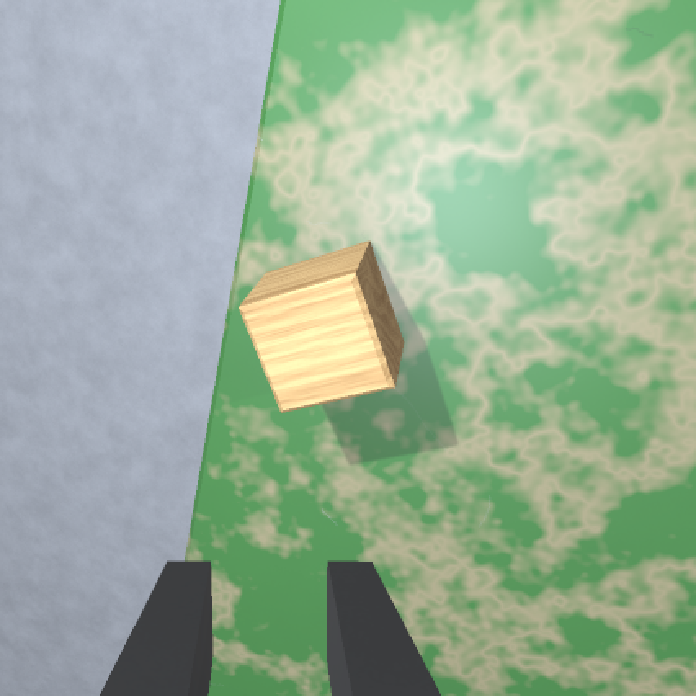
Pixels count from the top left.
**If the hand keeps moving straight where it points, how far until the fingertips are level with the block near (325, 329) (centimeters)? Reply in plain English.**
Only counting the approach direction, the block near (325, 329) is forward of the fingertip plane by 9.2 cm.

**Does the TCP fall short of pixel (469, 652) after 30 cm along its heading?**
no

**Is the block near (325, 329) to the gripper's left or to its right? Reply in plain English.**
In the photo, the block near (325, 329) is found to the right of the gripper.

